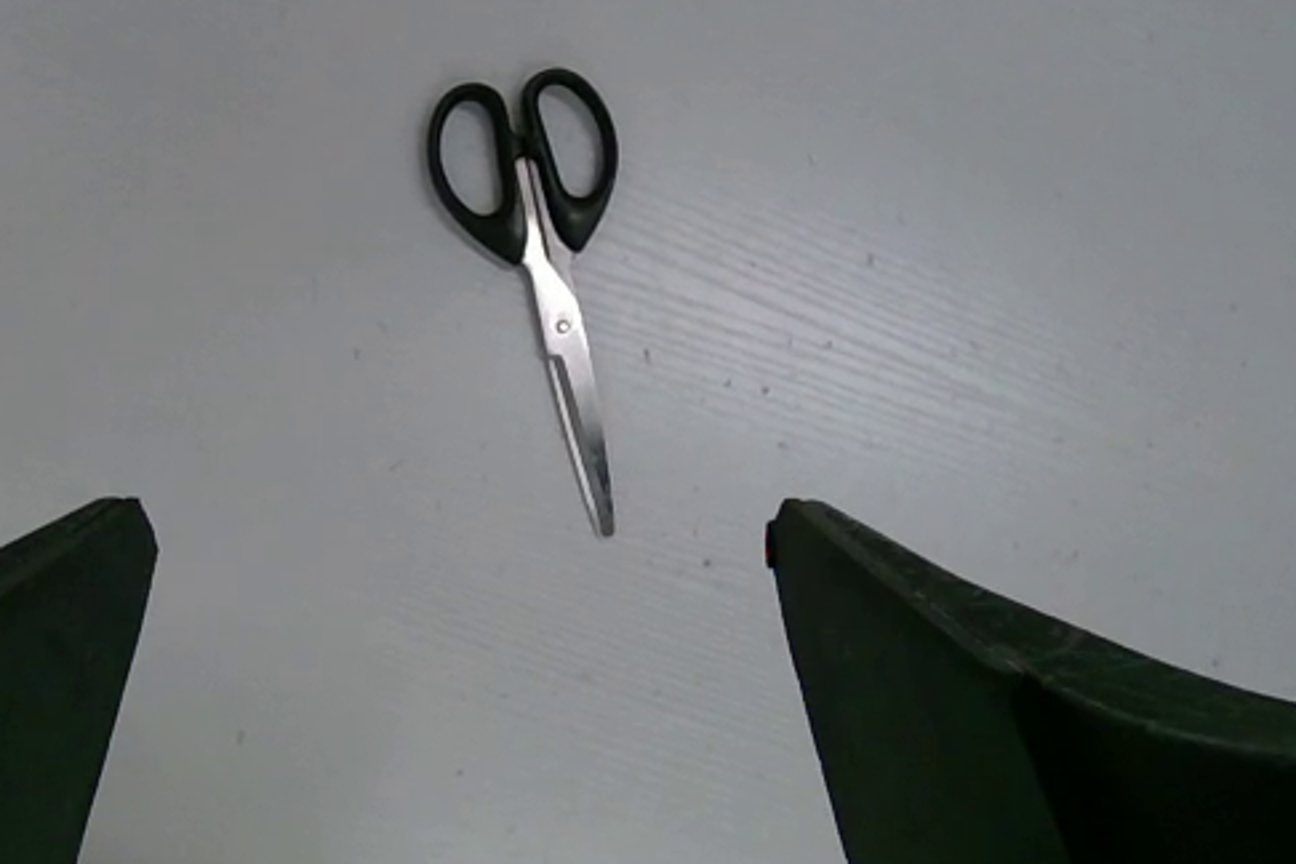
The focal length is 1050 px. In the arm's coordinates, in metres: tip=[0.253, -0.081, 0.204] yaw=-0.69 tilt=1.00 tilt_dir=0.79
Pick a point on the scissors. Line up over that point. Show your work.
Scissors: pixel (537, 230)
Going straight down, the gripper lands at: (403, 520)
Gap right in the picture ≈ 0.043 m
Gap up in the picture ≈ 0.095 m
Picture right, in the arm's axes = (cos(yaw), sin(yaw)) = (cos(-0.69), sin(-0.69)) = (0.771, -0.637)
Picture up, in the arm's axes = (-sin(yaw), cos(yaw)) = (0.637, 0.771)
Move = gap right * picture right + gap up * picture up = 0.043 * (0.771, -0.637) + 0.095 * (0.637, 0.771) = (0.094, 0.046) m
New position = tip + move = (0.253, -0.081) + (0.094, 0.046) = (0.347, -0.035) m
Distance to move = sqrt(0.094^2 + 0.046^2) = 0.105 m
Lined up before moving (within 0.02 m)? 0.105 >= 0.02, so no
